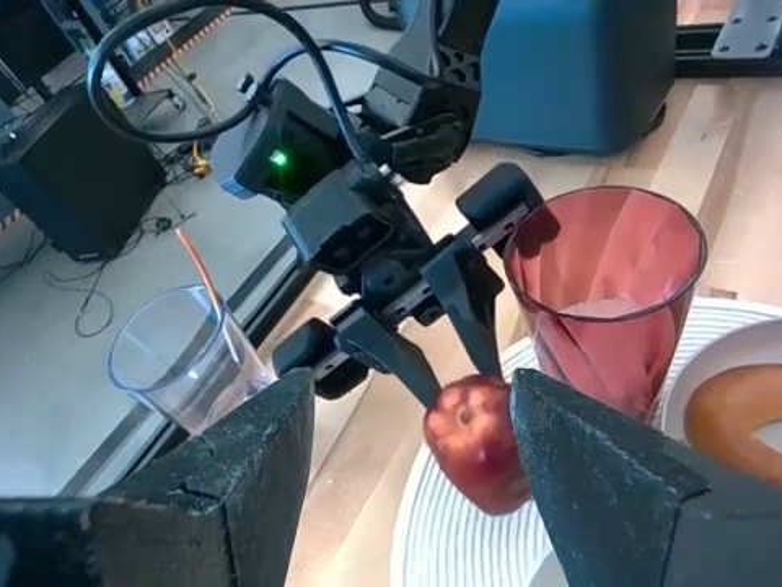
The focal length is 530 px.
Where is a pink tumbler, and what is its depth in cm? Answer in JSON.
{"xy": [601, 282], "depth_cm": 31.0}
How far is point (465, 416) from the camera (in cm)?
22.6
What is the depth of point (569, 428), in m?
0.081
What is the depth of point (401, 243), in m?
0.308
